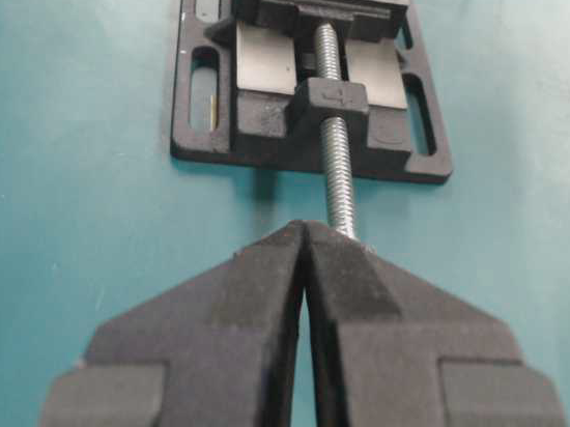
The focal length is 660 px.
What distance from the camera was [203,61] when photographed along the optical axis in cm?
41.3

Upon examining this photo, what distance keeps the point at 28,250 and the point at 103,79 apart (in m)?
0.124

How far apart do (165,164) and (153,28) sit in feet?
0.374

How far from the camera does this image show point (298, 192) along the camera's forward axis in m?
0.369

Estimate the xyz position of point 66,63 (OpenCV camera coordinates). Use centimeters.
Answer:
(-12.9, -8.9, 38.9)

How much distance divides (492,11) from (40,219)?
0.382 m

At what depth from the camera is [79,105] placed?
372mm

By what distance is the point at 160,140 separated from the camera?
1.213 ft

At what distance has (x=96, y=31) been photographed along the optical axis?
0.411 meters

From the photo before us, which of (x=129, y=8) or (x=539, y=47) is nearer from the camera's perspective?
(x=129, y=8)

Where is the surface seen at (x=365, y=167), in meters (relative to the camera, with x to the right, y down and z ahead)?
(0.046, -0.026, 0.376)

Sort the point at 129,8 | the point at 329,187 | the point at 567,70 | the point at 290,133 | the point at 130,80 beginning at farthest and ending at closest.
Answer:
the point at 567,70
the point at 129,8
the point at 130,80
the point at 290,133
the point at 329,187

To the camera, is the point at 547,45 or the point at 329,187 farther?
the point at 547,45

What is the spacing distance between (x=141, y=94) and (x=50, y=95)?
5.1cm

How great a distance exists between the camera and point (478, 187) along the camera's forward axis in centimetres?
40.2

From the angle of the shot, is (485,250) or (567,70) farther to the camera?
(567,70)

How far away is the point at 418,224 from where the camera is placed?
1.227 ft

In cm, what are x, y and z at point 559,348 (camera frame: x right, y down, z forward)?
(14.3, 7.1, 34.4)

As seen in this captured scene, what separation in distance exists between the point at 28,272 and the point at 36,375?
0.052 m

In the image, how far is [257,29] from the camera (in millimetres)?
399

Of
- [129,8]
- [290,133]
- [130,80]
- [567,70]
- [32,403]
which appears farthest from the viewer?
[567,70]

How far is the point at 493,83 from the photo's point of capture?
46.6 cm

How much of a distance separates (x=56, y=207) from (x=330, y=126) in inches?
5.65
